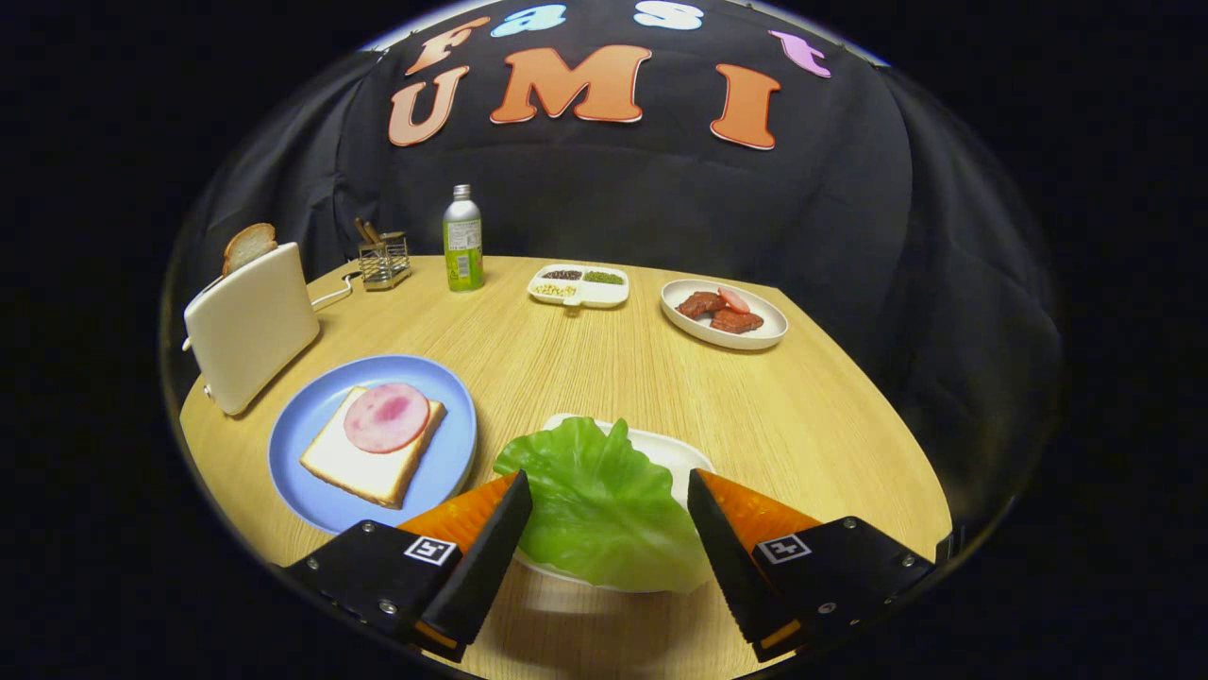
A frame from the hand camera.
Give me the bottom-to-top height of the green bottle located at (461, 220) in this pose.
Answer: 190 millimetres
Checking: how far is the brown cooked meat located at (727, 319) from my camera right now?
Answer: 435 millimetres
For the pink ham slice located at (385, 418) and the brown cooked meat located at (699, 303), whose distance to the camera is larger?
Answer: The brown cooked meat
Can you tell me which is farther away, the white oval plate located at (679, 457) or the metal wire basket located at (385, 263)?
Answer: The metal wire basket
